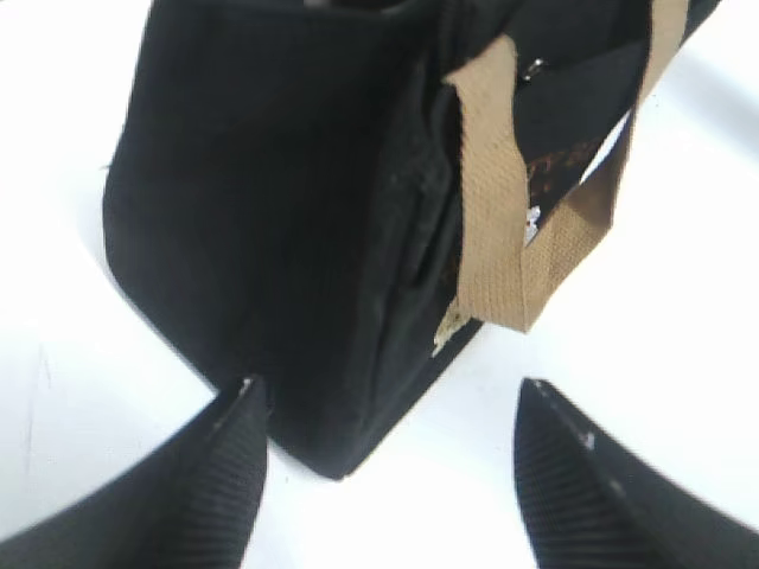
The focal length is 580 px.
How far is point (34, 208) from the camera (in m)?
0.299
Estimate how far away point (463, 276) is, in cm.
21.3
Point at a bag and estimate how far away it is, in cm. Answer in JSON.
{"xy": [291, 236], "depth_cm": 19.6}
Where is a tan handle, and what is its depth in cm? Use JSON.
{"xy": [510, 279], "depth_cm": 22.5}
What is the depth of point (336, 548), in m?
0.259
